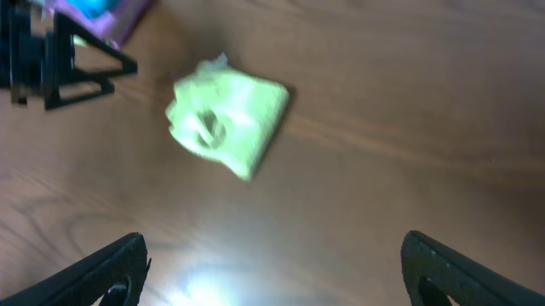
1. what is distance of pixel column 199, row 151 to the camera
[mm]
I'd estimate 378 mm.
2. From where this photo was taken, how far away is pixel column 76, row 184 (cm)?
Maybe 43.4 cm.
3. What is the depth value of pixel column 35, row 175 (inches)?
It's roughly 18.0 in from the lens.
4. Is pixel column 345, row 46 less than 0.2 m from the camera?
No.
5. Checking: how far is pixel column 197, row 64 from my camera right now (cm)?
Roughly 46.1 cm from the viewpoint.
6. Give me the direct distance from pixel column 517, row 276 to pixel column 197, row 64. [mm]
501 mm or so.
